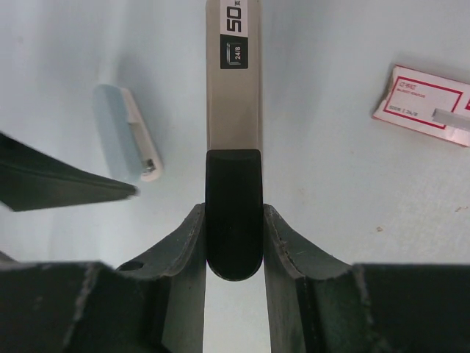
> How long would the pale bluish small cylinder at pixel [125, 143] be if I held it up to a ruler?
10.4cm
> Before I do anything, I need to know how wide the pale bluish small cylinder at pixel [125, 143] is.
4.9cm
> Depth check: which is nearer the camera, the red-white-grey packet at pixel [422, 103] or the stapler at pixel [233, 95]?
The stapler
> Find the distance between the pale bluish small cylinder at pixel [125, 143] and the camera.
27.7cm
